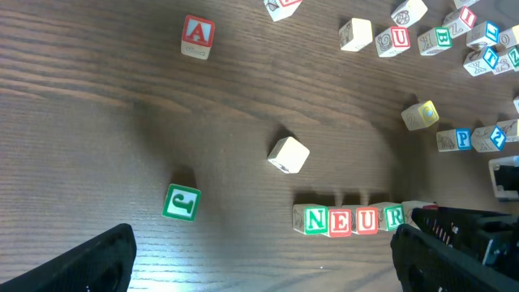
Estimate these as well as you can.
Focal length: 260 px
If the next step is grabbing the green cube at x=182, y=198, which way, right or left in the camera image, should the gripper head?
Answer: left
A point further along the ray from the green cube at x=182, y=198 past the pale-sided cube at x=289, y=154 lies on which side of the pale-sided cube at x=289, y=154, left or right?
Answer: right
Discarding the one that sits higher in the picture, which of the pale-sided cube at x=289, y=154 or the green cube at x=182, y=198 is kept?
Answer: the green cube
